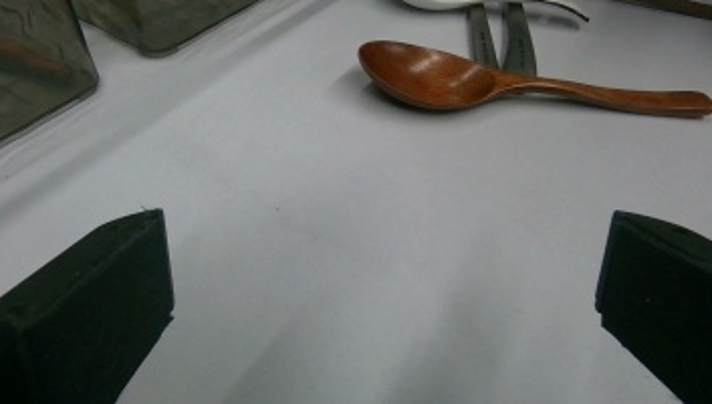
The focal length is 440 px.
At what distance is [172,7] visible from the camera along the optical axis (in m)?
0.193

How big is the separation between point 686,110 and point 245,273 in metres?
0.227

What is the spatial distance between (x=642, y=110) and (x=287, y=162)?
0.178 metres

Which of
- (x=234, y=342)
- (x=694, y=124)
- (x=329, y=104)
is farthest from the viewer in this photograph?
(x=694, y=124)

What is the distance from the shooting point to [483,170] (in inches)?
7.23

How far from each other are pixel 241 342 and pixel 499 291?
0.279 ft

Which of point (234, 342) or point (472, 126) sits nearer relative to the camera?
point (234, 342)

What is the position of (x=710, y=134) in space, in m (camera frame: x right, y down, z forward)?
(0.176, -0.034, 0.220)

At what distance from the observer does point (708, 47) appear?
0.276m

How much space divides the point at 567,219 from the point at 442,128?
64 mm

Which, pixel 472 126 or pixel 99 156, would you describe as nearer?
pixel 99 156

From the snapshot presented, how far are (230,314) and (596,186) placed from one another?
15.5cm

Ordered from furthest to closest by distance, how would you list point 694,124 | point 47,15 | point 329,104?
point 694,124 > point 329,104 > point 47,15

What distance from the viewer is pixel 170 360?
4.75 inches

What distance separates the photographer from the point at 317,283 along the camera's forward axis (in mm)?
142

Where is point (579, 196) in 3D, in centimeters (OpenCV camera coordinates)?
(9.2, -0.2, 18.2)

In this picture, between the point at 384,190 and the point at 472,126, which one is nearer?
the point at 384,190

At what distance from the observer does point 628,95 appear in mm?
218

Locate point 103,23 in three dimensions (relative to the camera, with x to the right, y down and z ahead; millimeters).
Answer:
(-120, -85, 203)

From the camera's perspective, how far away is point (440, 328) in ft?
0.452

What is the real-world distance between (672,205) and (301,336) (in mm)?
164

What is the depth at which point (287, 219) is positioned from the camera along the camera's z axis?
15.6cm

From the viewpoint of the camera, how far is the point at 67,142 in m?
0.164
